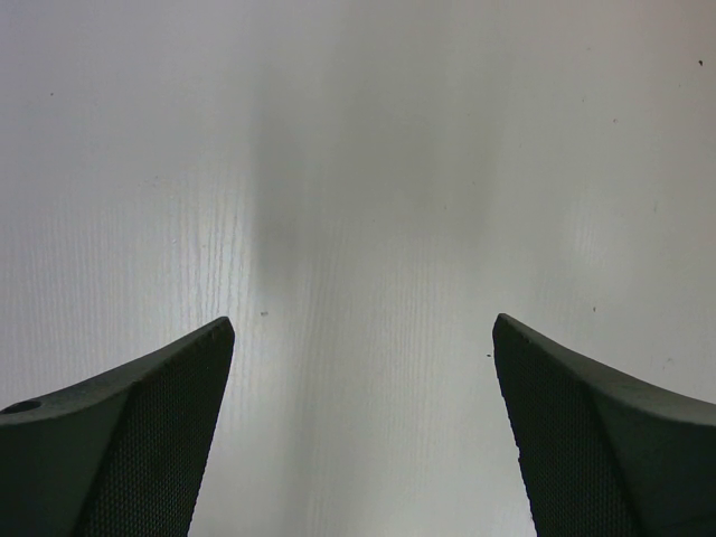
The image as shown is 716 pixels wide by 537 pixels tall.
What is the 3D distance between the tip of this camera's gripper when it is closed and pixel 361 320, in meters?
0.15

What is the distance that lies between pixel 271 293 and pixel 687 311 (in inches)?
12.66

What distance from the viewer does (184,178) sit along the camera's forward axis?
267mm

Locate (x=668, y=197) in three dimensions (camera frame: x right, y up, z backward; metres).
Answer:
(0.229, 0.055, -0.326)

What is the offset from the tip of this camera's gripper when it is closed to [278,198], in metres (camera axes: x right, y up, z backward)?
(-0.053, 0.064, -0.129)

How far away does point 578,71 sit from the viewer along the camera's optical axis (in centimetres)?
30.1

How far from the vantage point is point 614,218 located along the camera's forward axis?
321mm

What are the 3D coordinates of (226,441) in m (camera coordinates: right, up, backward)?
(-0.092, -0.115, -0.293)

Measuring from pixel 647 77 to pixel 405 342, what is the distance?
10.11 inches

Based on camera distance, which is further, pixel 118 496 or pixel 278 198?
pixel 278 198

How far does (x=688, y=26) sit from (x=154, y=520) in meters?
0.42

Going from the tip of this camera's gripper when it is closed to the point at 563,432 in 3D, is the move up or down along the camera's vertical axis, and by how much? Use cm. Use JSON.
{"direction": "down", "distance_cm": 1.7}

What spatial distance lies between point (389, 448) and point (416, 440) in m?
0.02

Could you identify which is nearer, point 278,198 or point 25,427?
point 25,427

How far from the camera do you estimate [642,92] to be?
31.2 cm

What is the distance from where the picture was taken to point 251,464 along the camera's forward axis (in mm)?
298

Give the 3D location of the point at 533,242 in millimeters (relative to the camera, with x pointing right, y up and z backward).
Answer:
(120, 20, -312)

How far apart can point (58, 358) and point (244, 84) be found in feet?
0.67

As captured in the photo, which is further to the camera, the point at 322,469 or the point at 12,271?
the point at 322,469

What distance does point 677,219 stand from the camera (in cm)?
33.0

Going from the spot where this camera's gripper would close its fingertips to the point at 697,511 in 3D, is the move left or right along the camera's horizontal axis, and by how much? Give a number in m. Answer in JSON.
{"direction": "right", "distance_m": 0.048}

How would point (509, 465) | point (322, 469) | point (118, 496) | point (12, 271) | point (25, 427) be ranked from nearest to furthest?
point (25, 427), point (118, 496), point (12, 271), point (322, 469), point (509, 465)

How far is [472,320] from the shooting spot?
312 mm

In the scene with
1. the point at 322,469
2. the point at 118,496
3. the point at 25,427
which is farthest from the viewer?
the point at 322,469

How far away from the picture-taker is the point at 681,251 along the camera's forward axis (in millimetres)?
334

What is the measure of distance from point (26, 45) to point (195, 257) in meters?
0.15

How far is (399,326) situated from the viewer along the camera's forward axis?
0.30 metres
